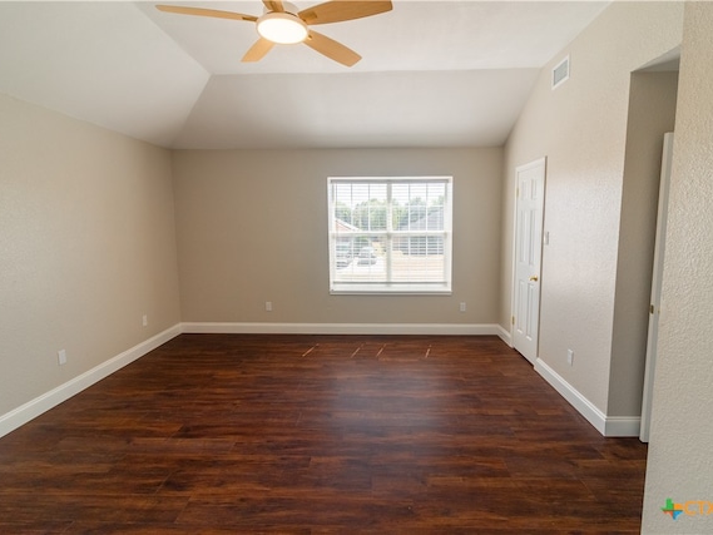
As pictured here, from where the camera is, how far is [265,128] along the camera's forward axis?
13.9 ft

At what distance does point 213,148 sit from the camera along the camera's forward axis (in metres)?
4.67

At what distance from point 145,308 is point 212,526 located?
3.16m

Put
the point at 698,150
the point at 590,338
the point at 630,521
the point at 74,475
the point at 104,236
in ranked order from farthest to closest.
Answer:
1. the point at 104,236
2. the point at 590,338
3. the point at 74,475
4. the point at 630,521
5. the point at 698,150

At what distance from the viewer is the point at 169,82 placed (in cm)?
338

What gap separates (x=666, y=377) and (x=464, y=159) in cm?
396

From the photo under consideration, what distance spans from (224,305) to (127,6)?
3.38m

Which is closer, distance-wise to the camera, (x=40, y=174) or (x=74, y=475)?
(x=74, y=475)

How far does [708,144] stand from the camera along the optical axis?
0.81m

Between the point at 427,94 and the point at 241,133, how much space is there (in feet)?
7.45

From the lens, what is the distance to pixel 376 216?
472cm

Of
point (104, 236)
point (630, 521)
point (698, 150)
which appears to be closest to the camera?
point (698, 150)

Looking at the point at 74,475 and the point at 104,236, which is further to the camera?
the point at 104,236

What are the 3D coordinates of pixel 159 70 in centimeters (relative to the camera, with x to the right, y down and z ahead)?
(-173, -174, 316)

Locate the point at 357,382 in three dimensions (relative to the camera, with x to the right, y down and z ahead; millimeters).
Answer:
(17, 1093, 3339)

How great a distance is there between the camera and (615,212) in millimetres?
2294

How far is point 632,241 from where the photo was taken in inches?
89.1

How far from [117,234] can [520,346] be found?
179 inches

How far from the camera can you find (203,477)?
6.97 feet

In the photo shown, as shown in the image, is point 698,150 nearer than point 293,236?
Yes

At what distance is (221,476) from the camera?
2.13m

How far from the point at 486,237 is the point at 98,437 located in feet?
14.3

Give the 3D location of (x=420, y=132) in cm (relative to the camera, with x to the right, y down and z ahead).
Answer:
(77, -163, 421)
